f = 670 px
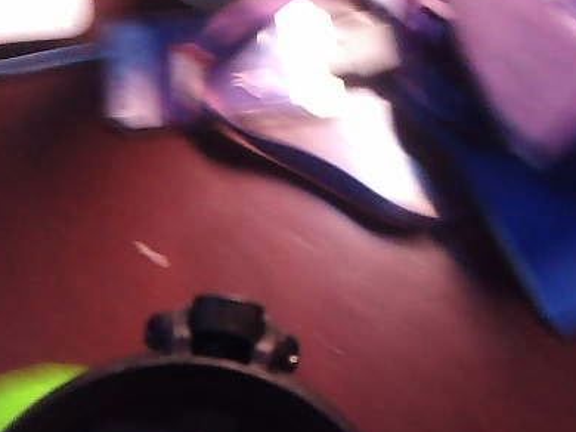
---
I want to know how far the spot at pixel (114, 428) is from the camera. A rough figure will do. About 9 centimetres
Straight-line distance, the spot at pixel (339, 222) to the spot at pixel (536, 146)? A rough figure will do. About 9 centimetres
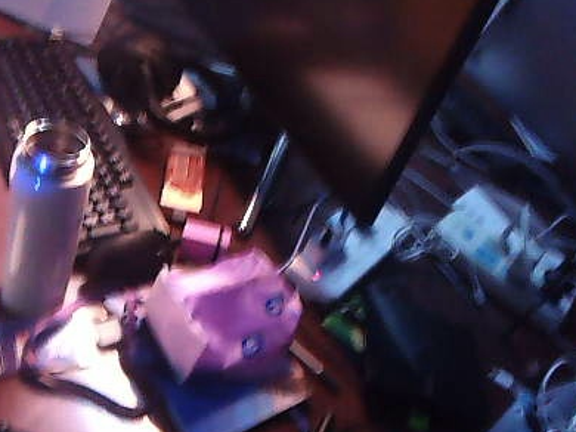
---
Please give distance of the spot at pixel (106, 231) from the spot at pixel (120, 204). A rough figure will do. About 5 centimetres
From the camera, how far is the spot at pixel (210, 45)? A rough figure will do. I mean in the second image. About 99 centimetres
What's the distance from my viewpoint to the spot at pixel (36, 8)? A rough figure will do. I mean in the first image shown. About 32 centimetres
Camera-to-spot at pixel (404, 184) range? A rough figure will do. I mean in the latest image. About 107 centimetres
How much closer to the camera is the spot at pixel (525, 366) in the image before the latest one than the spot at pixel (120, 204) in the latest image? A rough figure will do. 50 centimetres
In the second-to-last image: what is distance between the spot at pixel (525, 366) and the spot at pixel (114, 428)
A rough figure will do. About 22 centimetres
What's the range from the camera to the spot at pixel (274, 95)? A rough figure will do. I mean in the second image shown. About 86 centimetres
